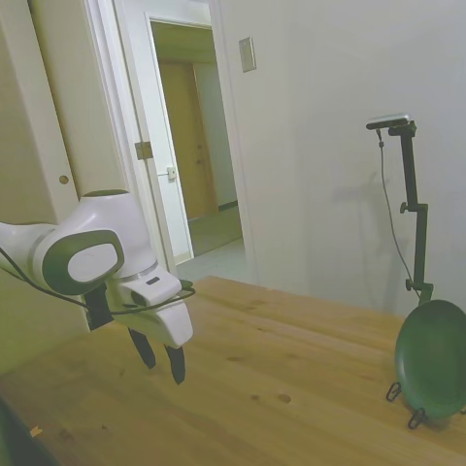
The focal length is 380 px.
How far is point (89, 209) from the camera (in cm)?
55.5
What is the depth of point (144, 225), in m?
0.609
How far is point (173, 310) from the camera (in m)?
0.596
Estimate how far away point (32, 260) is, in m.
0.524
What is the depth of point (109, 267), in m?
0.546
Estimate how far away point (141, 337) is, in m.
0.710
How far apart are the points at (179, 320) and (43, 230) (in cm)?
24.1
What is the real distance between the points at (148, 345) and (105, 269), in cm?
24.2
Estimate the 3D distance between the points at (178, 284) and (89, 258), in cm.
14.1
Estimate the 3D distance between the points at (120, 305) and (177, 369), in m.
0.153
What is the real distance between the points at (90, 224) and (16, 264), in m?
0.129
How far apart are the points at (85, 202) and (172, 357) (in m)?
0.291
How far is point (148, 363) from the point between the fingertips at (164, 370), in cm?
4.1
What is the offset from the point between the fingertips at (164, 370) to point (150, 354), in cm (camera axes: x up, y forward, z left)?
2.2, 2.1, 3.2
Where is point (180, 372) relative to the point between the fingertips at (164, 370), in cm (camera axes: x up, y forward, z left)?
1.0, -3.6, -3.7
